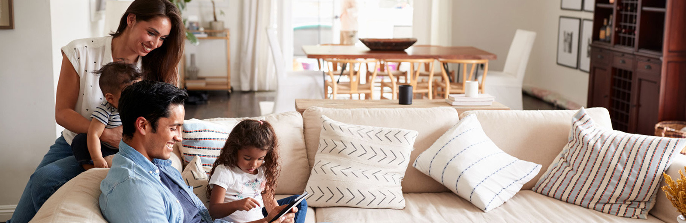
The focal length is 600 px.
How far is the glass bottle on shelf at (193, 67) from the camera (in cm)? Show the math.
Opposite edges: (192, 53), (192, 79)
Real size ≈ 32.7 cm
Apparent size = 79 - 53 = 26 px
Depth = focal length · real size / apparent size = 600 · 32.7 / 26 = 754.6 cm
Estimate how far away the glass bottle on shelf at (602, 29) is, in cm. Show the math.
Opposite edges: (604, 18), (602, 40)
Real size ≈ 21.7 cm
Apparent size = √((604 - 602)² + (40 - 18)²) = 22 px
Depth = focal length · real size / apparent size = 600 · 21.7 / 22 = 591.8 cm
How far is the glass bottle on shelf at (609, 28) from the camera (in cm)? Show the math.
Opposite edges: (611, 15), (607, 41)
Real size ≈ 24.8 cm
Apparent size = √((611 - 607)² + (41 - 15)²) = 26 px
Depth = focal length · real size / apparent size = 600 · 24.8 / 26 = 572.3 cm
